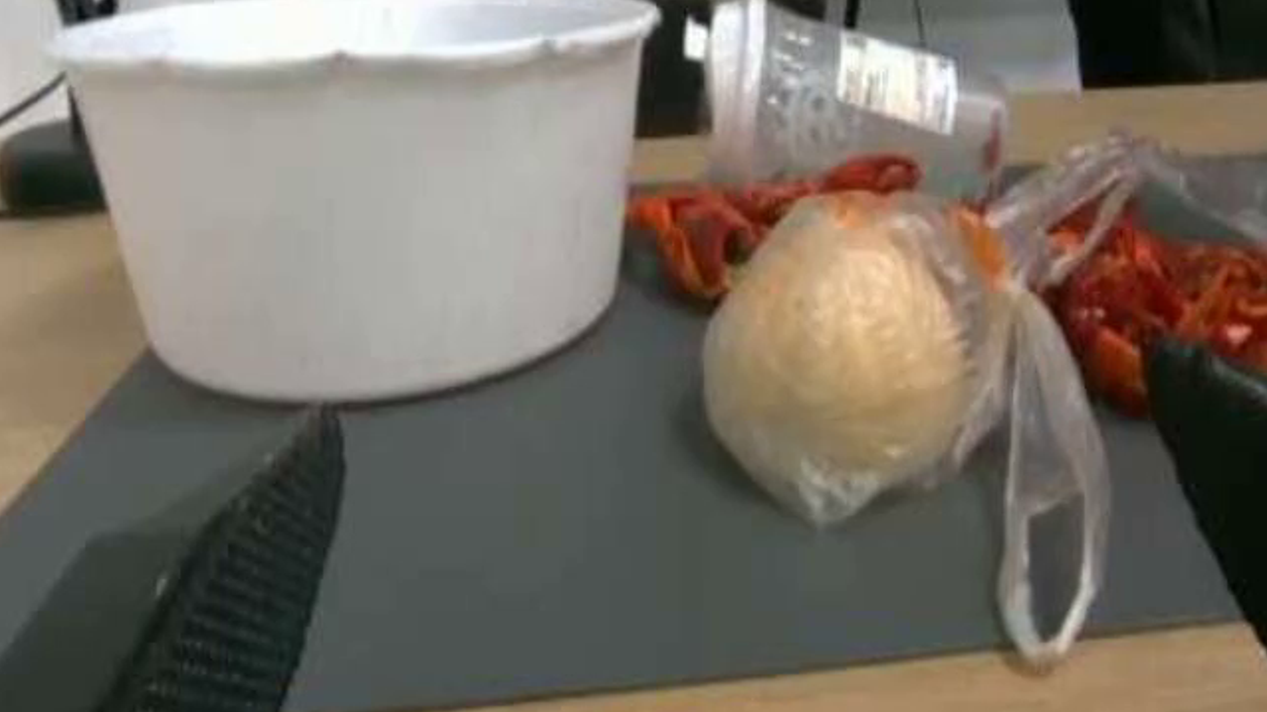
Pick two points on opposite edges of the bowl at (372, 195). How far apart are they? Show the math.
Physical size ≈ 17.9 cm
Endpoints: (106, 203), (625, 189)
Size in the image = √((625 - 106)² + (203 - 189)²) = 519 px
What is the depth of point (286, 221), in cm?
29.8
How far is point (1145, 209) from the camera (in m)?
0.435
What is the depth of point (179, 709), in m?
0.081
